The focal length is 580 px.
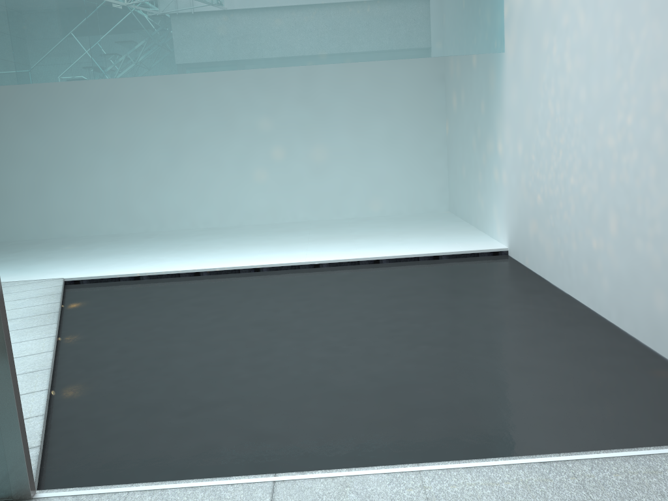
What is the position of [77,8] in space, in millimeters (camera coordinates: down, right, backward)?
(-1704, -1969, -4446)

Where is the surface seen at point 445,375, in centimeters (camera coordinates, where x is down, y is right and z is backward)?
(65, 50, -257)

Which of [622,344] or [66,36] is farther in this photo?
[66,36]

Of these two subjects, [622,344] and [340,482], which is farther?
[622,344]

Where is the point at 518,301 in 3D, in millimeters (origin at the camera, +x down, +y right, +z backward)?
(438, 1137, -3553)

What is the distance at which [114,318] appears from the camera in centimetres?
376

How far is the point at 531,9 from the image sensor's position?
393cm

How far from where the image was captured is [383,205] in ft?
23.1

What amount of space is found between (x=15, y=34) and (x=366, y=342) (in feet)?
12.0

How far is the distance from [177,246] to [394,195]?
266 cm

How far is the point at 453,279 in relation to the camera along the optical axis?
4.16m

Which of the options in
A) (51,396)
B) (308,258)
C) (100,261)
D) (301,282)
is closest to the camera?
(51,396)

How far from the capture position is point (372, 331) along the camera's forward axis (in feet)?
10.5

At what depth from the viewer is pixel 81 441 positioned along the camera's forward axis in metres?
2.21

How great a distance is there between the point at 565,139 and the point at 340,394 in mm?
2150

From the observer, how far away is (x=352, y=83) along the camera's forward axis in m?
6.81

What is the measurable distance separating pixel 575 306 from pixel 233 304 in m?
2.15

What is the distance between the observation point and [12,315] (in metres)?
3.78

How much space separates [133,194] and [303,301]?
3927 millimetres

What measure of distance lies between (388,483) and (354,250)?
347 cm

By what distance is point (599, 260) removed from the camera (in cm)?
319

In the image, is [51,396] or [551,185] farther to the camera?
[551,185]

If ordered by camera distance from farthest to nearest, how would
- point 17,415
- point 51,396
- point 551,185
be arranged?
point 551,185, point 51,396, point 17,415
